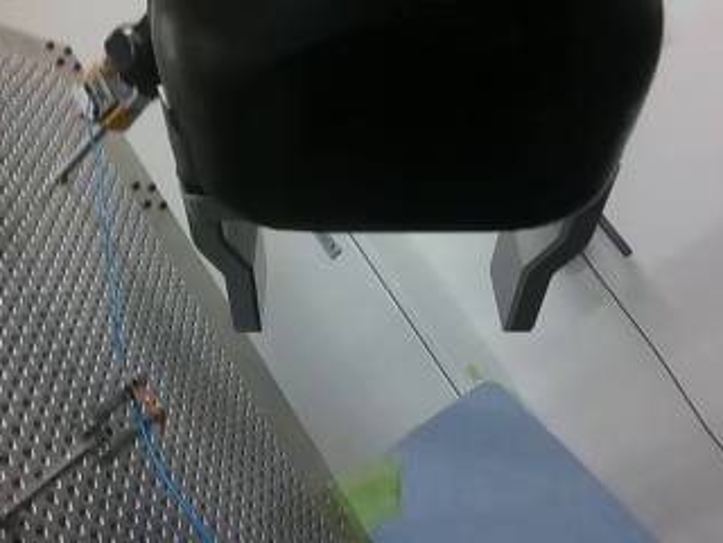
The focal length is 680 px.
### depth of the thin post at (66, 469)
About 44.2 cm

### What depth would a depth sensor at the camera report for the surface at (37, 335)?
About 59.1 cm

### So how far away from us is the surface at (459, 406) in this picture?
About 115.4 cm

